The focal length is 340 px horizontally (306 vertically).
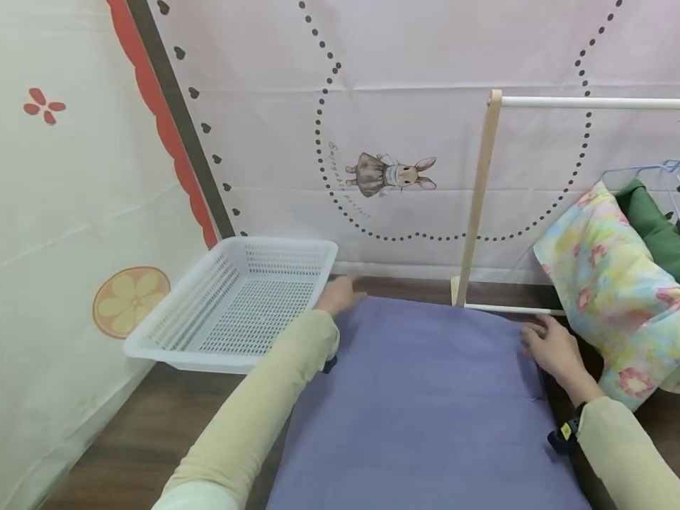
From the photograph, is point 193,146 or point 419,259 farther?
point 419,259

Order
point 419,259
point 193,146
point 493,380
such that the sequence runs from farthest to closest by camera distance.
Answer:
point 419,259, point 193,146, point 493,380

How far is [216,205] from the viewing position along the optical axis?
775mm

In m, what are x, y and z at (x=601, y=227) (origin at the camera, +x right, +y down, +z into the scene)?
(0.421, -0.050, 0.496)

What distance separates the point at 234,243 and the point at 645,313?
77.5 cm

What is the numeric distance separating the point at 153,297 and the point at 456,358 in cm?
53.1

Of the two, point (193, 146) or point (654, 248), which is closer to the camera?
point (654, 248)

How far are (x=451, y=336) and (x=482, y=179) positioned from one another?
308mm

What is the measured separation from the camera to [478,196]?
0.484 meters

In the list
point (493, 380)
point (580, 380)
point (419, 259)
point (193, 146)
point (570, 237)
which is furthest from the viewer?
point (419, 259)

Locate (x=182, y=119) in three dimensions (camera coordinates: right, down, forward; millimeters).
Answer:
(-270, -265, 662)

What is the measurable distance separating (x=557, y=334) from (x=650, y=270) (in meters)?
0.158

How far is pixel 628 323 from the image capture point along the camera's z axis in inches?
16.10

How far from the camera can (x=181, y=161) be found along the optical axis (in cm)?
67.9

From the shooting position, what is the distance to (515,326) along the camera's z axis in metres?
0.580

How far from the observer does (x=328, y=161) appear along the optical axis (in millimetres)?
654

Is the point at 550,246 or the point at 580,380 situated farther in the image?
the point at 550,246

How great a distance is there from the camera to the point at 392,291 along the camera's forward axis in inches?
35.96

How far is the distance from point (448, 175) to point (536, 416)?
47.4 centimetres

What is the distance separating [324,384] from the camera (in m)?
0.574

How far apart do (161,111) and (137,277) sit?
0.305 m

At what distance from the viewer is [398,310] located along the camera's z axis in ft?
2.149

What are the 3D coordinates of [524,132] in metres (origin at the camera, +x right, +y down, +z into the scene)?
(0.326, -0.242, 0.567)
